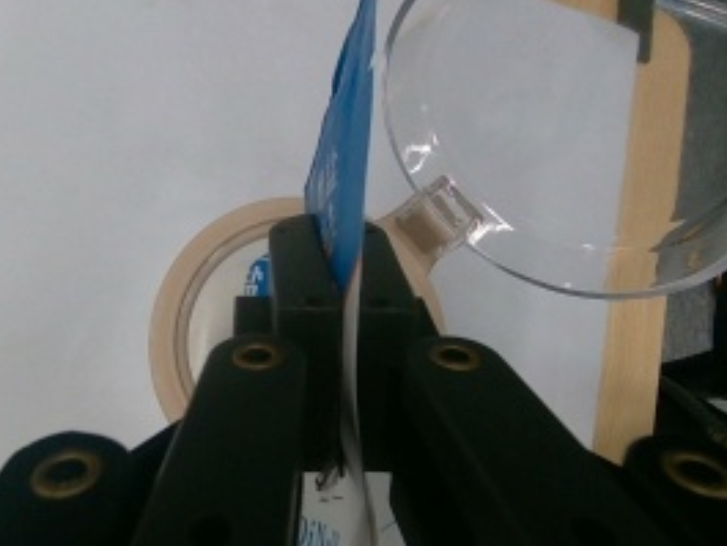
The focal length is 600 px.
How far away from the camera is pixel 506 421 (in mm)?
69

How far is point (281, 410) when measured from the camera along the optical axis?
0.068 m

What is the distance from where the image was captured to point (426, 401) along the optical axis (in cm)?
7.3

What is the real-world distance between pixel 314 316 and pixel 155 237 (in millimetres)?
173

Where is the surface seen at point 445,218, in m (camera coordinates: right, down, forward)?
(0.021, -0.014, 0.159)

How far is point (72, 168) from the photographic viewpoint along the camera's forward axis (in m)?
0.236

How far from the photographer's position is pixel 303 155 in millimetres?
267

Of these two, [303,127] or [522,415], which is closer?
[522,415]

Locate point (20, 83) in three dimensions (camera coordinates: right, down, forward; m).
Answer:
(-0.145, -0.081, 0.236)

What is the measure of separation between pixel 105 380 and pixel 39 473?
0.181 metres

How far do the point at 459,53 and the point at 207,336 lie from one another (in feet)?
0.700

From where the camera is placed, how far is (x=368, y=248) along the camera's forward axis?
0.369ft

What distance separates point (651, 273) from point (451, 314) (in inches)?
5.68

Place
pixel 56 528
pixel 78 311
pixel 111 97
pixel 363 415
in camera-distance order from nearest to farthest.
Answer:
pixel 56 528
pixel 363 415
pixel 78 311
pixel 111 97

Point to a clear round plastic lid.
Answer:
(593, 116)

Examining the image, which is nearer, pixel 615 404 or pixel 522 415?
pixel 522 415

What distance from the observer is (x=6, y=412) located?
0.210m

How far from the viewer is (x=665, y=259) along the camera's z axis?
0.131 m
